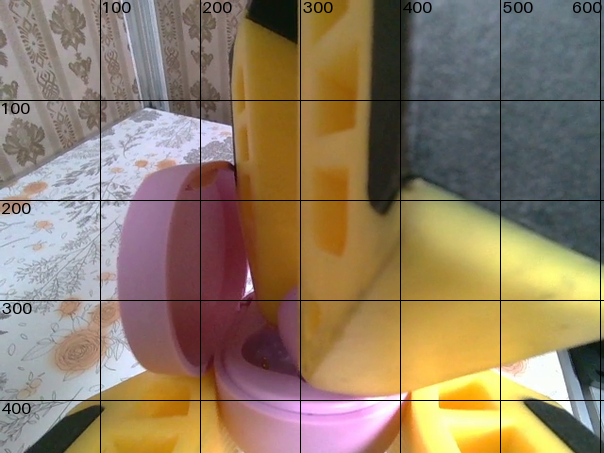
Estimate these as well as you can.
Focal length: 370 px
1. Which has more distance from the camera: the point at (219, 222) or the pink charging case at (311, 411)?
point at (219, 222)
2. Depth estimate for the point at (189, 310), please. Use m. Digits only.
0.073
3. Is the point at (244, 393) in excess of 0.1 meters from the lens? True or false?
false
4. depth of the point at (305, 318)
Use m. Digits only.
0.049
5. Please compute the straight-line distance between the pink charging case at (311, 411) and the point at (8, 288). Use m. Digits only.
0.438
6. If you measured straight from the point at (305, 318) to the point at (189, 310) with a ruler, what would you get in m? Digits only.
0.033
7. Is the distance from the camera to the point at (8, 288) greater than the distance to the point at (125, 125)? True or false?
false
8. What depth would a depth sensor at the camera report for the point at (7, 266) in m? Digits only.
0.392
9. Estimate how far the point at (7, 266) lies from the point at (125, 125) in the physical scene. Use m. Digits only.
0.355
